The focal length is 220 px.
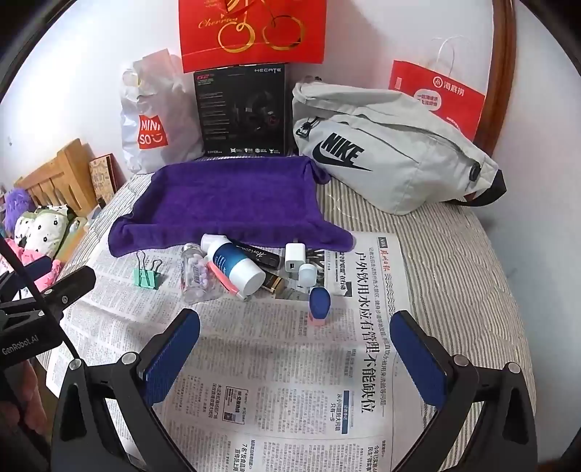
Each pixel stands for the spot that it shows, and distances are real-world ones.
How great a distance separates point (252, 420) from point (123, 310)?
0.221 metres

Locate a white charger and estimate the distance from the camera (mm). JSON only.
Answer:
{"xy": [294, 256], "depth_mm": 280}

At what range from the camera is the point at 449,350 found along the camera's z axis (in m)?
0.211

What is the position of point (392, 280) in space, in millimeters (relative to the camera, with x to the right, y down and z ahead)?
(131, 45, 279)

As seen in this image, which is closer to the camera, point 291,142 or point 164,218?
point 164,218

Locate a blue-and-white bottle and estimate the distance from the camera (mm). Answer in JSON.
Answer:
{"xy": [235, 263], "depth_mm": 248}

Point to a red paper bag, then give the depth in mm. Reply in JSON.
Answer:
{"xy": [435, 94], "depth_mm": 325}

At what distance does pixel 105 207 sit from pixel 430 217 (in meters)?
0.735

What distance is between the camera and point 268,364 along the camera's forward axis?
0.206m

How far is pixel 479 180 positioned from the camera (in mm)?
285

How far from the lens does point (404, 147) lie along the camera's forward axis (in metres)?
0.295

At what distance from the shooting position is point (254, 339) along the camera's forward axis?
226mm

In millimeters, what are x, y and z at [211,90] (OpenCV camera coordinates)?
(-186, -349, 381)

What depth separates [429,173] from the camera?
0.938 feet

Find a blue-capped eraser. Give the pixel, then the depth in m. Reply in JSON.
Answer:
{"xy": [319, 303], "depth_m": 0.226}

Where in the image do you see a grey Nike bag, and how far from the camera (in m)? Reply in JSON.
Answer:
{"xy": [391, 152], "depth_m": 0.311}

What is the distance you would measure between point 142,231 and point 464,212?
65.1 centimetres

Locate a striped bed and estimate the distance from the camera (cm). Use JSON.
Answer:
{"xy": [454, 261], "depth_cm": 30.9}

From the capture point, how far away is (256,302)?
0.865ft

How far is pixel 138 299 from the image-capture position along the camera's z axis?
9.86 inches

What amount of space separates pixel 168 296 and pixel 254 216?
0.185 meters

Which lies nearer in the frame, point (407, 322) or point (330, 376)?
point (407, 322)

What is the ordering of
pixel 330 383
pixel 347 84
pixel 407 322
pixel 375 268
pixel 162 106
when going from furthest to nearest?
1. pixel 347 84
2. pixel 162 106
3. pixel 375 268
4. pixel 330 383
5. pixel 407 322
